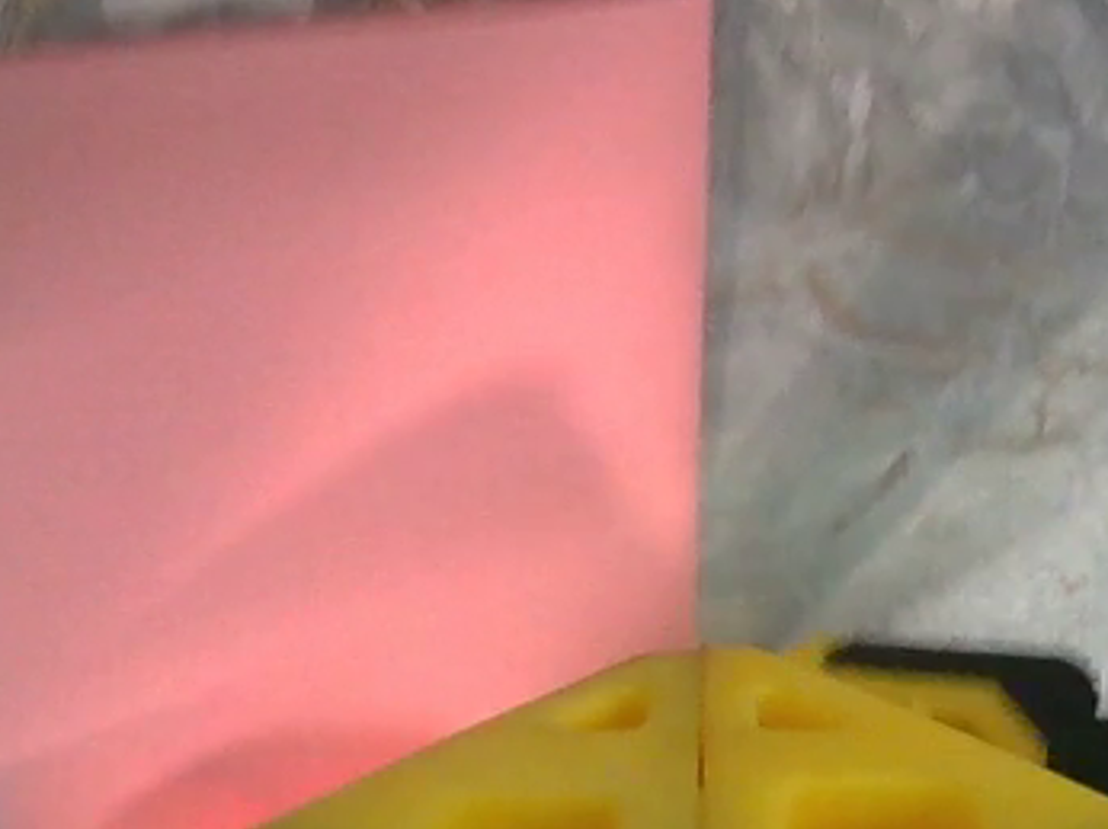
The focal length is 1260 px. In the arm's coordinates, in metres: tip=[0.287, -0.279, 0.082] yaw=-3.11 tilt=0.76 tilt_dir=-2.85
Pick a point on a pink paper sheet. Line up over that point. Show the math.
Pink paper sheet: at (289, 334)
Where the gripper would land: (282, 444)
Gap right in the picture ≈ 0.002 m
Gap up in the picture ≈ 0.013 m
Picture right, in the arm's axes = (cos(yaw), sin(yaw)) = (cos(-3.11), sin(-3.11)) = (-1.000, -0.032)
Picture up, in the arm's axes = (-sin(yaw), cos(yaw)) = (0.032, -1.000)
Move = gap right × picture right + gap up × picture up = 0.002 × (-1.000, -0.032) + 0.013 × (0.032, -1.000) = (-0.002, -0.013) m
Goal = tip + move = (0.287, -0.279) + (-0.002, -0.013) = (0.285, -0.292) m
Distance to move = √((-0.002)² + (-0.013)²) = 0.013 m
Lined up already (within 0.02 m)? 0.013 < 0.02, so yes
